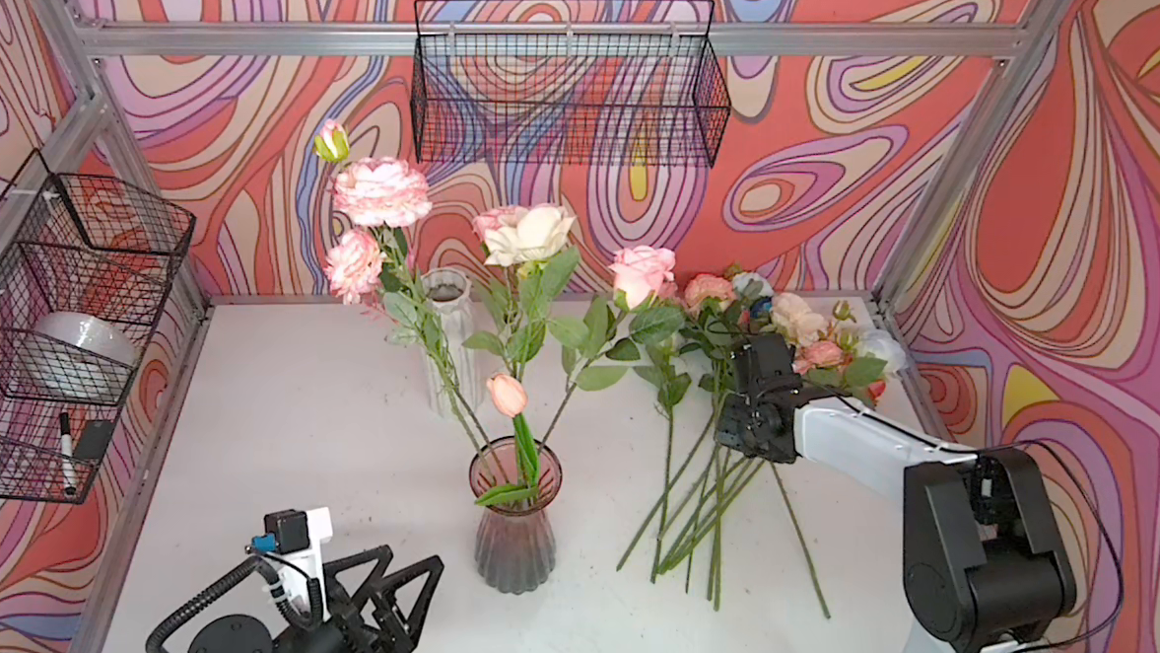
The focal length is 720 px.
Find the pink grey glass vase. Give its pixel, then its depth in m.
(516, 481), 0.803 m
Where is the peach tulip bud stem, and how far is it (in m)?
(509, 394), 0.725 m
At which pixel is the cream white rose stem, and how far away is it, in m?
(525, 242), 0.689 m
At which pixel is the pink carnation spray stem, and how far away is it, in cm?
(375, 198), 57.9 cm
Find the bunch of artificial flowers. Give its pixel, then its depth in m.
(826, 352), 1.085 m
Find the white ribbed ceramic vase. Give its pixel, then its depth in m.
(460, 383), 0.755 m
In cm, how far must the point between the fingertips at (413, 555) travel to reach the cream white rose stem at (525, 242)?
31.4
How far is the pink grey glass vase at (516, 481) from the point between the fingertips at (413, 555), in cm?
16.8
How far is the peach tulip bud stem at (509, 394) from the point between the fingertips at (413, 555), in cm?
18.1
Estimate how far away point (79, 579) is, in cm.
94.1
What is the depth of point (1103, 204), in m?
0.83
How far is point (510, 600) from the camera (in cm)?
88.9
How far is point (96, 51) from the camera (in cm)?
90.4
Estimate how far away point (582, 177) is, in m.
1.11
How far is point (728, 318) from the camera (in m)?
1.14
